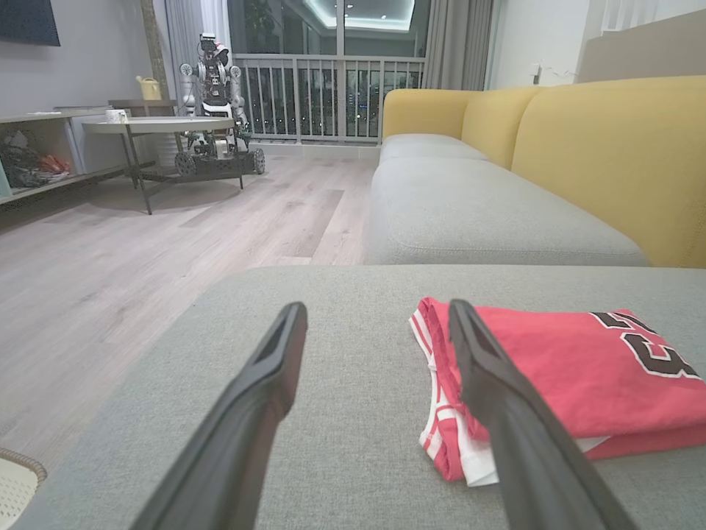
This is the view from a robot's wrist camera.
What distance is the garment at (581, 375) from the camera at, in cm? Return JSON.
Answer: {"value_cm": 24.0}
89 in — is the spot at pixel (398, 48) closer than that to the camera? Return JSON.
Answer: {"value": false}
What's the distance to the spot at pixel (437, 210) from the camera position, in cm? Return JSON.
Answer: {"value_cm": 81.1}
